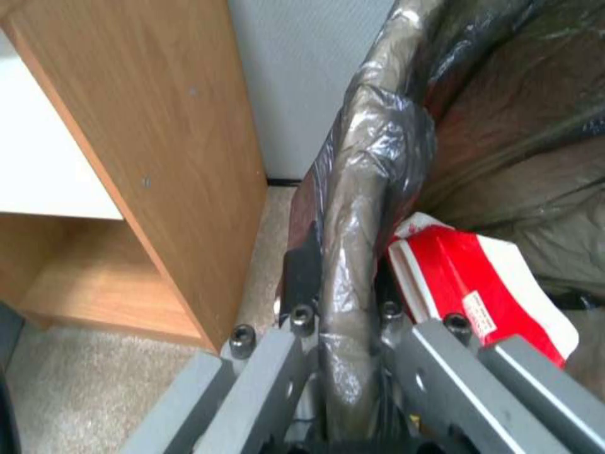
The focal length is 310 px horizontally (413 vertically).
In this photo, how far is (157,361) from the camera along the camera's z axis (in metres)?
0.47

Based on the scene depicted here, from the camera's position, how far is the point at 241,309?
0.53 meters

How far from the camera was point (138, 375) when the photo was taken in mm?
457

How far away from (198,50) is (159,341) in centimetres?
32.8

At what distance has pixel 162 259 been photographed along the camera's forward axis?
0.32m

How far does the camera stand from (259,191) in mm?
622

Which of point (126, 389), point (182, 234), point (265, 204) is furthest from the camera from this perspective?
point (265, 204)

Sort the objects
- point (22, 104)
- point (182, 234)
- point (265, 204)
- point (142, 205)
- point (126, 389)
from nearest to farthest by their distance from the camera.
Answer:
point (22, 104) → point (142, 205) → point (182, 234) → point (126, 389) → point (265, 204)

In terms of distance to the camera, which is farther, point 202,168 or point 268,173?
point 268,173

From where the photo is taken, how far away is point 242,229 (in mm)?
545

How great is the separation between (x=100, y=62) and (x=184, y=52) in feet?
0.40

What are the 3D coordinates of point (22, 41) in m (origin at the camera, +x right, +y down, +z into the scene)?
(-0.186, -0.092, 0.203)

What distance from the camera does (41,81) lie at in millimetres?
211

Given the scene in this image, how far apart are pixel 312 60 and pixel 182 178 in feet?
0.82

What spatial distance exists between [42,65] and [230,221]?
31.0cm

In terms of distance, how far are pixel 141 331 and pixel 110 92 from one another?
286 millimetres

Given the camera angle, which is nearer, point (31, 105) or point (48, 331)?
point (31, 105)

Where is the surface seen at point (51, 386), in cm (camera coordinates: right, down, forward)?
(-38.1, 18.0, 46.3)

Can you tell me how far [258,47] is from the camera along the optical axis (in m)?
0.48

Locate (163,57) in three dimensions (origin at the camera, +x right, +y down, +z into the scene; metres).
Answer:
(-0.145, -0.134, 0.321)

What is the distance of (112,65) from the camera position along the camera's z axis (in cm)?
25.9

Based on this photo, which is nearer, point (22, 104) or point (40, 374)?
point (22, 104)

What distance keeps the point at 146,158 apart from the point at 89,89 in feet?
0.24
